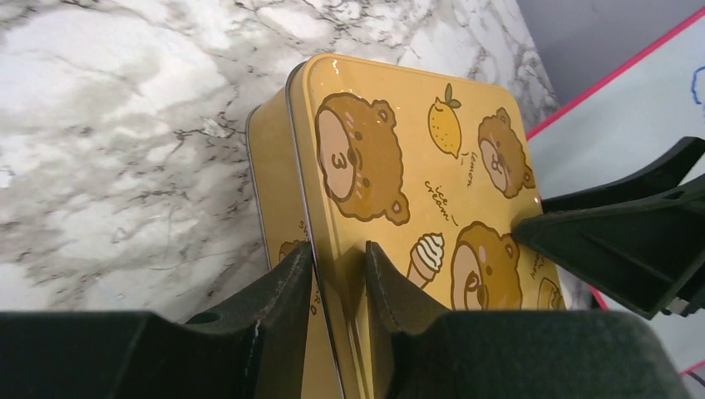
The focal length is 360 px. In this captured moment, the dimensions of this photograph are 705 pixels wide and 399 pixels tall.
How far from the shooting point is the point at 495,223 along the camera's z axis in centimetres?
21.7

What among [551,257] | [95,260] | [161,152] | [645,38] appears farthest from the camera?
[645,38]

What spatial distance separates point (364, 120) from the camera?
0.16 meters

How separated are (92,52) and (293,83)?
0.283 feet

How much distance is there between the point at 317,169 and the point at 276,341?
0.08 meters

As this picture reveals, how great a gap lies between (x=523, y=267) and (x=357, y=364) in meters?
0.14

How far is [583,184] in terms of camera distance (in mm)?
366

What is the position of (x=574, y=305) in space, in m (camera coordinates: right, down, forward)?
(0.267, 0.124, 0.436)

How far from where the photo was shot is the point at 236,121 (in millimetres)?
189

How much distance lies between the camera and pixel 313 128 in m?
0.15

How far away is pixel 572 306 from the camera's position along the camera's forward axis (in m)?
0.43

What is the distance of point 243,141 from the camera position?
0.19m

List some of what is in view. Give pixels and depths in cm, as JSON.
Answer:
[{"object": "lid", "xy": [416, 166], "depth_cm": 18.1}]

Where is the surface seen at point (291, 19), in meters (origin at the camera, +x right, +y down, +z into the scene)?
(-0.041, -0.117, 0.227)

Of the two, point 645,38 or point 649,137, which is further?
point 645,38

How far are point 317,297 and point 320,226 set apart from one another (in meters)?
0.03

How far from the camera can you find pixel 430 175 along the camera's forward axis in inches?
7.34

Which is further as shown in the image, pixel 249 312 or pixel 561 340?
pixel 249 312
